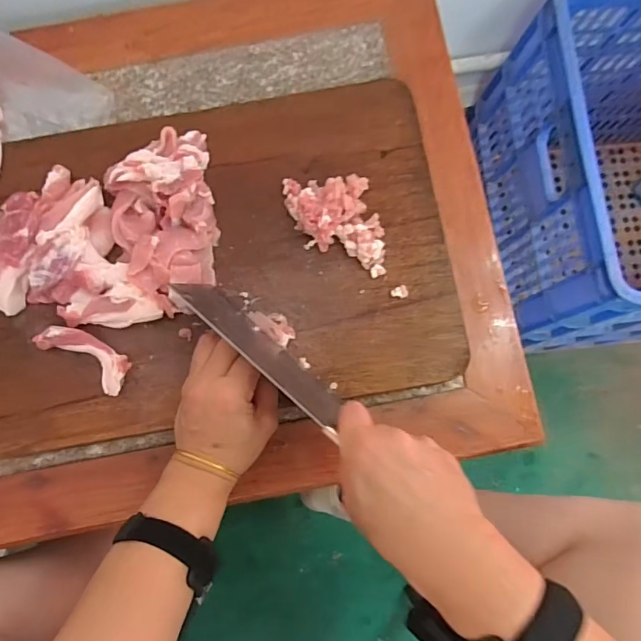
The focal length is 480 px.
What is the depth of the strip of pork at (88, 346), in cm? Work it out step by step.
Edges: (37, 334), (120, 392)
Real span ≈ 9.0 cm
Apparent span = sqrt((120 - 37)^2 + (392 - 334)^2) = 101 px
Depth = focal length * real span / apparent span = 480 * 9.0 / 101 = 42.8 cm
